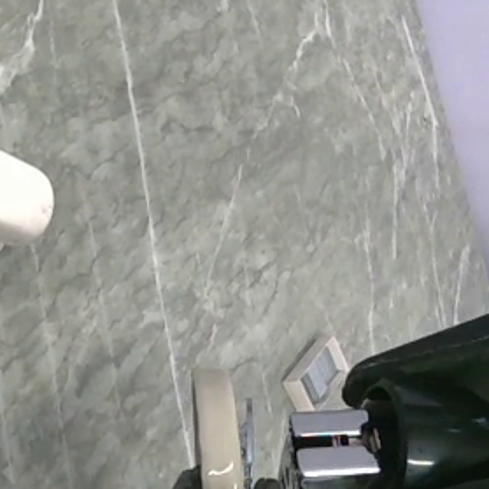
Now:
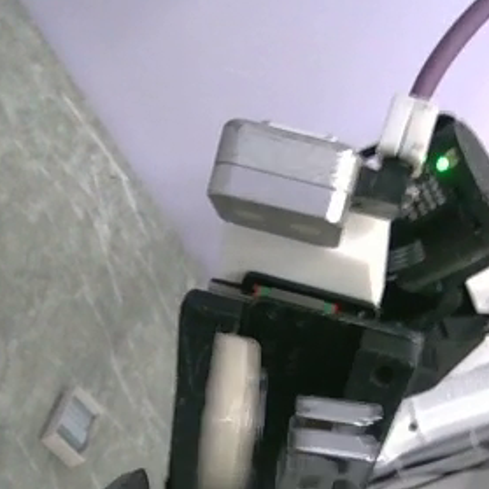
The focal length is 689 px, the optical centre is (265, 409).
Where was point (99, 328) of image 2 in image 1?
[366, 279]
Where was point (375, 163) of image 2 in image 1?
moved
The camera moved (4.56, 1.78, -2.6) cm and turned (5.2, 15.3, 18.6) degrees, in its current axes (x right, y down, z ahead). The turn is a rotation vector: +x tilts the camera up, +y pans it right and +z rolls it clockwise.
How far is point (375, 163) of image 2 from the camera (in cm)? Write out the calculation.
Same point in image 1: it moved, so can't triangulate
Depth by eye ~ 20.4 cm
